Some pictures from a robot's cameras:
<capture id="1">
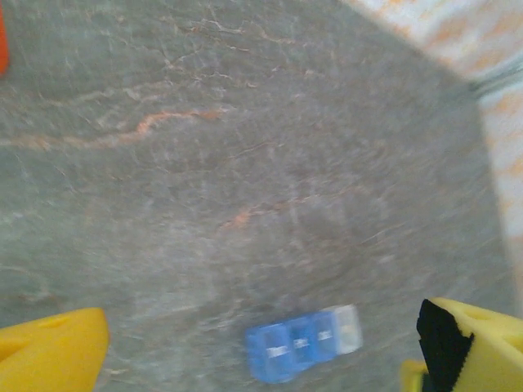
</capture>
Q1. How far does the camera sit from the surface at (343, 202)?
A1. about 0.371 m

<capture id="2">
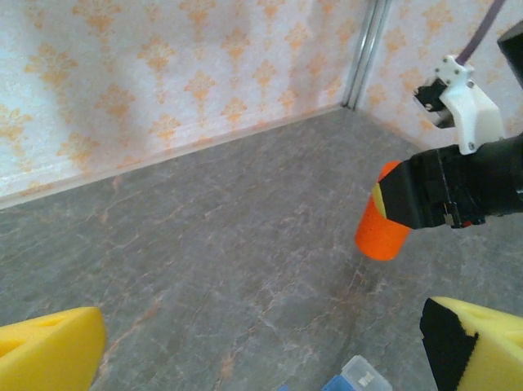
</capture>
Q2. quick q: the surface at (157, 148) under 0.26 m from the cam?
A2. no

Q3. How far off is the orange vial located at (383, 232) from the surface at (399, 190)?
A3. about 0.074 m

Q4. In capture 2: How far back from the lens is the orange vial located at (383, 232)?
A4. about 0.344 m

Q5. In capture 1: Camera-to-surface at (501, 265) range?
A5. about 0.556 m

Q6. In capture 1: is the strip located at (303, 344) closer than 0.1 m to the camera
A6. no

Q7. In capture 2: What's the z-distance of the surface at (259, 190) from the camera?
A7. about 0.511 m

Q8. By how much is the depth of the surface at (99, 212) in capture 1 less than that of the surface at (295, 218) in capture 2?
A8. 0.240 m

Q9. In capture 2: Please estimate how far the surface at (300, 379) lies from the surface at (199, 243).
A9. about 0.198 m

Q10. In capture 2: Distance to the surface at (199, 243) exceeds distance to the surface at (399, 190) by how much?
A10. about 0.131 m

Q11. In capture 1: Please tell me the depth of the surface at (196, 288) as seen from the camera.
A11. about 0.256 m

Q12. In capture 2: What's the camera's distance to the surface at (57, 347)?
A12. about 0.073 m

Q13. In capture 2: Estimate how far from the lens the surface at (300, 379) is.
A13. about 0.302 m

